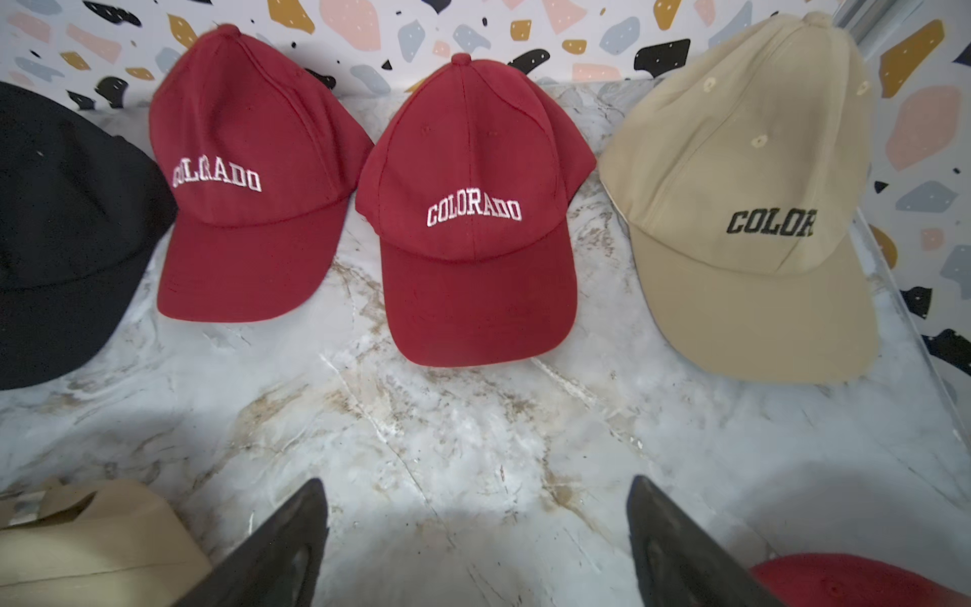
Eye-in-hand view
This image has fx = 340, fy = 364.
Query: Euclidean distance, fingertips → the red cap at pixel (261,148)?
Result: 0.308 metres
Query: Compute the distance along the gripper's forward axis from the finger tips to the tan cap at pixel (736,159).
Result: 0.202 metres
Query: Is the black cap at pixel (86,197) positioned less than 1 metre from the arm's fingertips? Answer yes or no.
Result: yes
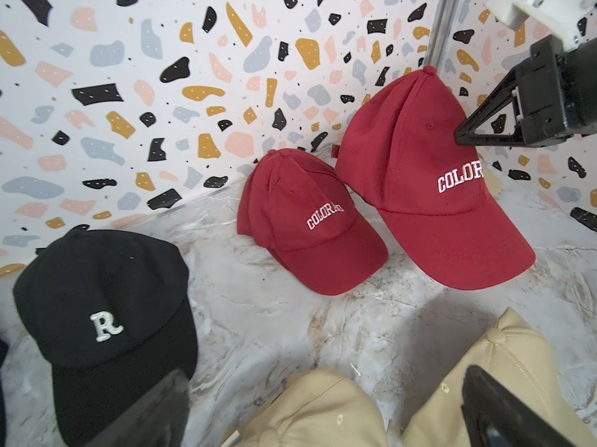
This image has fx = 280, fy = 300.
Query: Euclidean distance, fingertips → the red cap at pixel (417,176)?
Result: 0.252 metres
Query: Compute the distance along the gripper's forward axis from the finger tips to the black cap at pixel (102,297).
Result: 0.189 metres
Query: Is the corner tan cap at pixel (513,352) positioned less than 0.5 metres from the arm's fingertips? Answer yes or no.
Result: yes
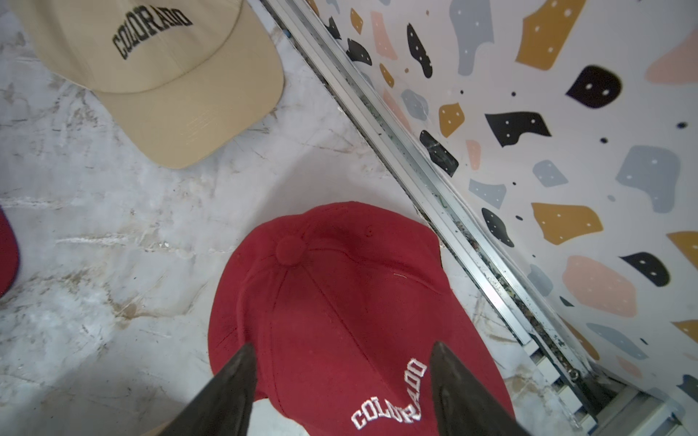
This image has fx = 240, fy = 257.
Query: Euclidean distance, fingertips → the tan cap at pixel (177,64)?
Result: 0.268 metres
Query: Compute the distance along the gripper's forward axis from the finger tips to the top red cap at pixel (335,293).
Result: 0.045 metres
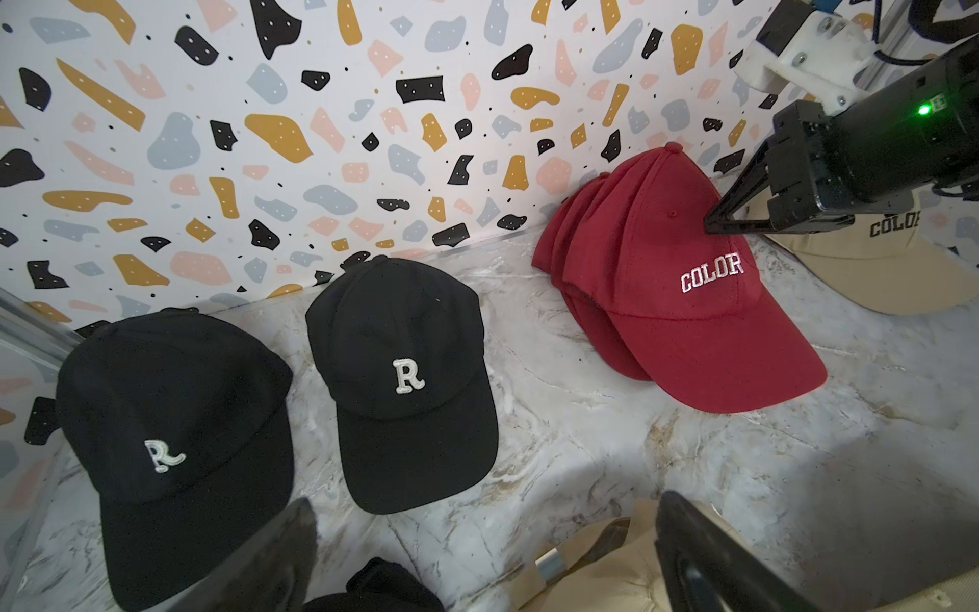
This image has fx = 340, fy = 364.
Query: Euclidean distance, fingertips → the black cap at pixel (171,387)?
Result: 0.346 metres
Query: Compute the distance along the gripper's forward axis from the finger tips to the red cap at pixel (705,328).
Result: 0.213 metres
